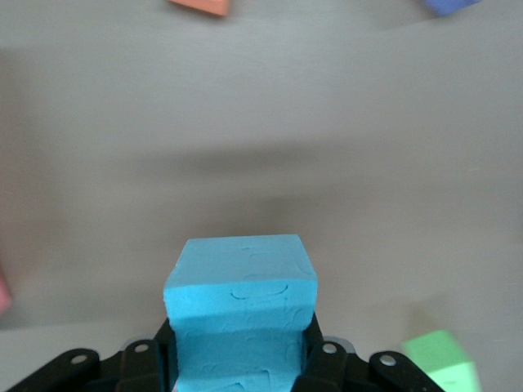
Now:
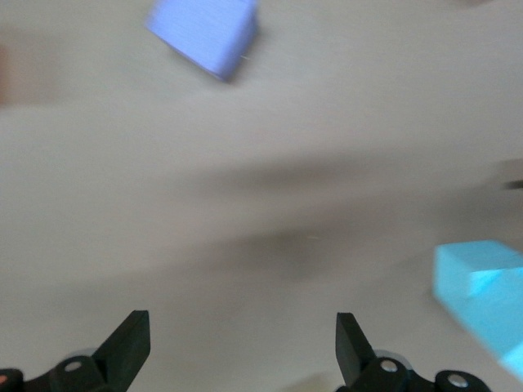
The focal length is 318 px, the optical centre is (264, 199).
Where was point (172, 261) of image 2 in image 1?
[349, 180]
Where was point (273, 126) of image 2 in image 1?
[469, 63]
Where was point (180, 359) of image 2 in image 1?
[331, 272]
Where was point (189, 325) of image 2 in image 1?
[348, 241]
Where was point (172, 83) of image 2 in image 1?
[393, 11]
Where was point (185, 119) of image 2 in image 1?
[396, 47]
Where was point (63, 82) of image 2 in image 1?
out of view
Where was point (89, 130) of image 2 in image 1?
[307, 47]
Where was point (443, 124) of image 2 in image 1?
out of view
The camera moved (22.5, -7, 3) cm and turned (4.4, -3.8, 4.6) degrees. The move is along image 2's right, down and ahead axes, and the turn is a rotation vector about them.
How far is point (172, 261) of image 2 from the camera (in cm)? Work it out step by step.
Same point in image 1: (349, 180)
Lens distortion: small
Without the rotation = (349, 180) rotated by (-4.4, 3.8, -4.6) degrees = (371, 197)
Shift in x = 371 - 172 = 199 px
Pixels from centre = 371 - 264 = 107 px
Depth = (focal length * move right - pixels from centre * move ahead) / shift = (318 * 22.5 - 107 * 3) / 199 = (7155 - 321) / 199 = 6834 / 199 = 34.3 cm
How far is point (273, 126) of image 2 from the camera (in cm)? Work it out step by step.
Same point in image 1: (469, 63)
Lens distortion: small
Without the rotation = (469, 63) rotated by (-4.4, 3.8, -4.6) degrees = (482, 69)
Shift in x = 482 - 273 = 209 px
Pixels from centre = 482 - 264 = 218 px
Depth = (focal length * move right - pixels from centre * move ahead) / shift = (318 * 22.5 - 218 * 3) / 209 = (7155 - 654) / 209 = 6501 / 209 = 31.1 cm
